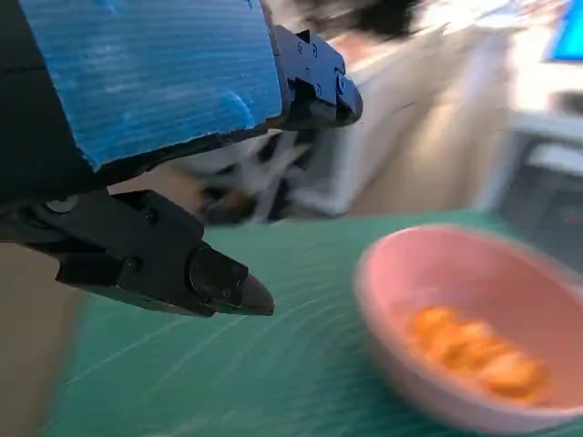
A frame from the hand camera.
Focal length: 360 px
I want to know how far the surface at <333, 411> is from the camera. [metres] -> 0.301m
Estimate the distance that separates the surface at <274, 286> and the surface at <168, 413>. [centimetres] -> 17.0cm
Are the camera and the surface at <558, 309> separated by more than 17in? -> No
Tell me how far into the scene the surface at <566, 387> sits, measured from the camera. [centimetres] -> 26.7cm
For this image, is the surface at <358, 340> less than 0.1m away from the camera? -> No
